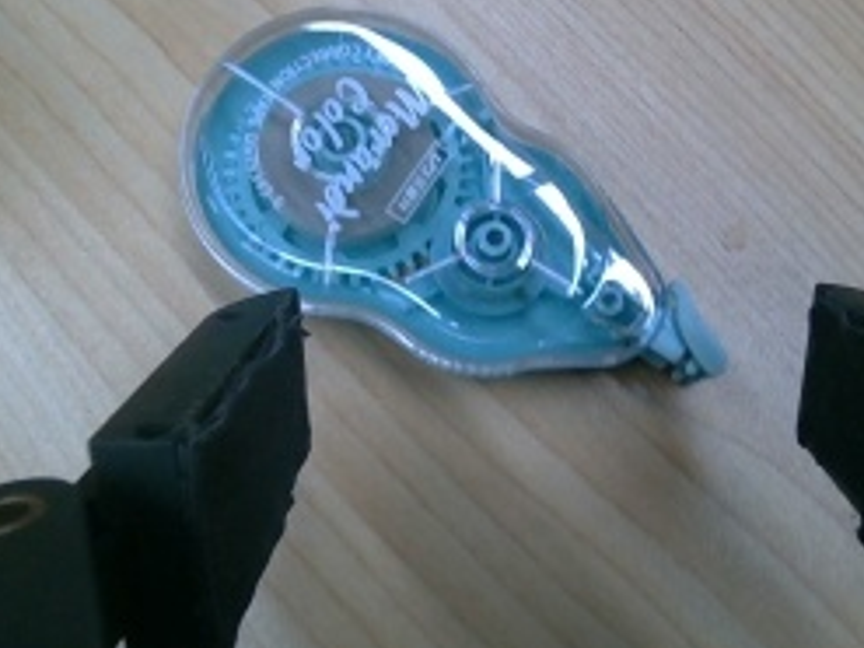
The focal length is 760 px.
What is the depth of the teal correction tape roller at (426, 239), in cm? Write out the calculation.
Real size ≈ 7.5 cm
Edges: (222, 57), (572, 369)
Size in the image = √((572 - 222)² + (369 - 57)²) = 469 px
Distance = focal length × real size / size in the image = 760 × 7.5 / 469 = 12.2 cm
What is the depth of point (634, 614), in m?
0.119
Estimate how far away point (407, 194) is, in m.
0.119
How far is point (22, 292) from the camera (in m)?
0.126
